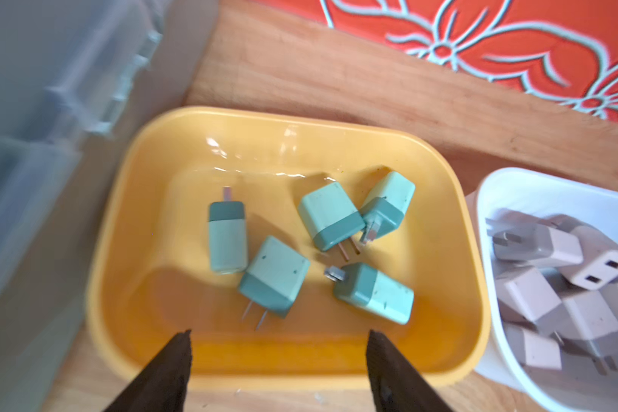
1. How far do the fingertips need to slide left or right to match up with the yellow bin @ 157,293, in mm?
The side offset from the fingertips to the yellow bin @ 157,293 works out to 91 mm left.
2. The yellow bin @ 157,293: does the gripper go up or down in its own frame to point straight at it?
To aim directly at the yellow bin @ 157,293, the end effector must shift, in its own frame, down.
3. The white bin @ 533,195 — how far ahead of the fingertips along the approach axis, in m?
In the pointing direction, the distance still to close between the jaws and the white bin @ 533,195 is 0.148 m.
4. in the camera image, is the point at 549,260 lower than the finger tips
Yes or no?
No.
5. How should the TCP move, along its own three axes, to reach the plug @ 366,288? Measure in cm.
The hand-frame displacement from the fingertips to the plug @ 366,288 is 6.5 cm right, 4.7 cm down and 7.3 cm forward.
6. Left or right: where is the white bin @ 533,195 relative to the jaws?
To grasp the white bin @ 533,195, the jaws have to slide right.
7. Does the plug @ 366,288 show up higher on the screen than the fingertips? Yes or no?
Yes.
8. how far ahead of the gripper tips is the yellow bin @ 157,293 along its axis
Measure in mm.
Measured along the approach axis, the fingertips are short of the yellow bin @ 157,293 by 81 mm.
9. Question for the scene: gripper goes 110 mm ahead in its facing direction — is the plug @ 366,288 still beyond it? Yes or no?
No
